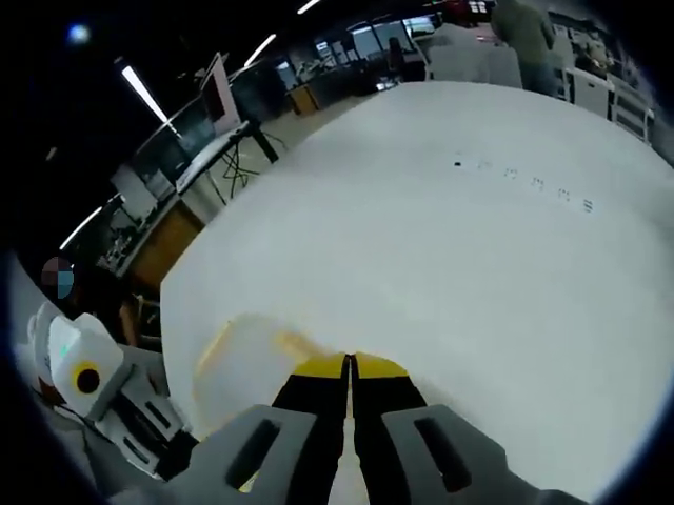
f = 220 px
Ranking the point near (299, 344) and the surface at (528, 310) by distance from the camera, which comes out farther?
the point near (299, 344)
What depth does the camera see the point near (248, 368) at?
22 cm
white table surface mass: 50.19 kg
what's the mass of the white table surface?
50.19 kg
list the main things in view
white table, gripper, robot arm, monitor, people, ceiling lights
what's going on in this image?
A gripper with yellow-tipped fingers is over a large white table, with another robot arm at the left and an office or lab behind.
Q: distance between the surface at (311, 188) and the point near (299, 344)?
29 cm
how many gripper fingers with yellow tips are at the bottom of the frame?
two
For this image, determine the depth of the surface at (260, 279).
30 cm
